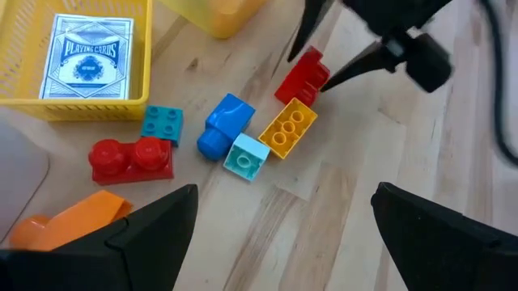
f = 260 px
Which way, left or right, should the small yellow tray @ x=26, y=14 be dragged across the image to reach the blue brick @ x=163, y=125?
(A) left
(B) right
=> (B)
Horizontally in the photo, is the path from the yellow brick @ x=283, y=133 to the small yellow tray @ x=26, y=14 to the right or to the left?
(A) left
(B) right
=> (A)
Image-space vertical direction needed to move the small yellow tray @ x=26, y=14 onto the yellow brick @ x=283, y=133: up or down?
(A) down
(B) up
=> (A)
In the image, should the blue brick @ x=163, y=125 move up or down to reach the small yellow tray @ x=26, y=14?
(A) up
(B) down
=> (A)
